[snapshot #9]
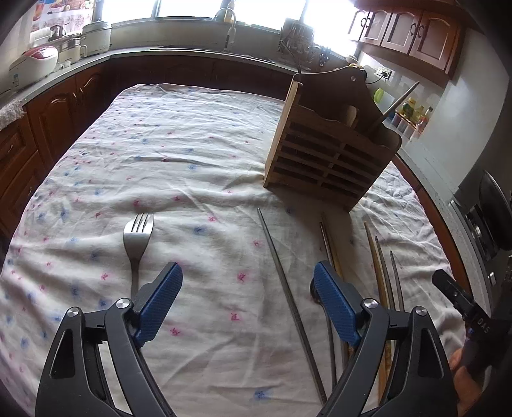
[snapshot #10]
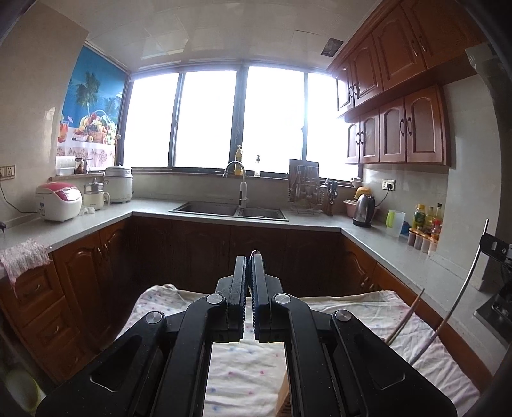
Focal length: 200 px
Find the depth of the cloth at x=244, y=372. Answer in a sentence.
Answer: The estimated depth of the cloth at x=244, y=372 from the camera is 277 mm.
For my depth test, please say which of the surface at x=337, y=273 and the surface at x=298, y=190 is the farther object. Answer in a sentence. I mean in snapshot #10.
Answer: Of the surface at x=337, y=273 and the surface at x=298, y=190, the more remote from the camera is the surface at x=298, y=190.
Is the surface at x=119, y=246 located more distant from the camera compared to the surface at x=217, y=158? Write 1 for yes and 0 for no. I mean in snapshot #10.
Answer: 0
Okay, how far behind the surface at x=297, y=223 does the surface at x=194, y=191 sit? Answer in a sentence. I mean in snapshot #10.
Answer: The offset in depth of the surface at x=194, y=191 relative to the surface at x=297, y=223 is 559 mm.
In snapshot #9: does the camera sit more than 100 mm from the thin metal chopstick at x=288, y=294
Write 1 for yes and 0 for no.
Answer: 1
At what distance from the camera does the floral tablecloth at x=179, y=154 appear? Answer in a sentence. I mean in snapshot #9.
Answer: From the lens, the floral tablecloth at x=179, y=154 is about 260 mm away.
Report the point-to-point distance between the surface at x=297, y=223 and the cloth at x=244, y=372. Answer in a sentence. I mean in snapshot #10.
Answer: The distance of the surface at x=297, y=223 from the cloth at x=244, y=372 is about 1008 mm.
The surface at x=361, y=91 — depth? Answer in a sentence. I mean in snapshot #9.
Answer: The distance between the lens and the surface at x=361, y=91 is 194 mm.
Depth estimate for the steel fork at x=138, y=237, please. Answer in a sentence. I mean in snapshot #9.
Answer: The steel fork at x=138, y=237 lies at roughly 161 mm from the camera.
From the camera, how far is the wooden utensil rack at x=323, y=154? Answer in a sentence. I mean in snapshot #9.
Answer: The scene depth at the wooden utensil rack at x=323, y=154 is 211 mm.
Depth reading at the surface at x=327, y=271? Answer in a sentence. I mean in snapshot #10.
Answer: The surface at x=327, y=271 has a depth from the camera of 1232 mm.
